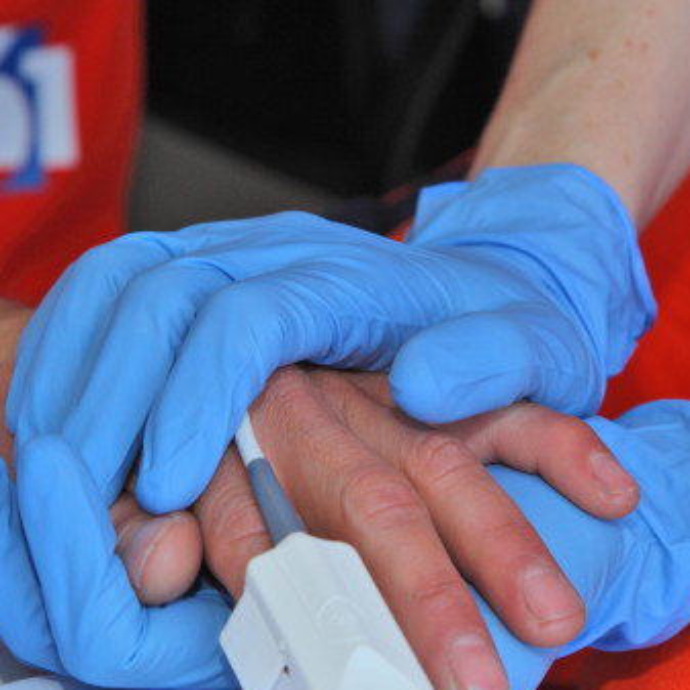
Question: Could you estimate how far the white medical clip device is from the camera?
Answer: 413 millimeters

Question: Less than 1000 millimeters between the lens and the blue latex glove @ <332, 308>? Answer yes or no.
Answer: yes

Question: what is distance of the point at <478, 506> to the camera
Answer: 480 millimeters

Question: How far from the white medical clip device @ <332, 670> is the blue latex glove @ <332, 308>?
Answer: 123 millimeters

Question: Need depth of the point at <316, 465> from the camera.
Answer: 486 millimeters

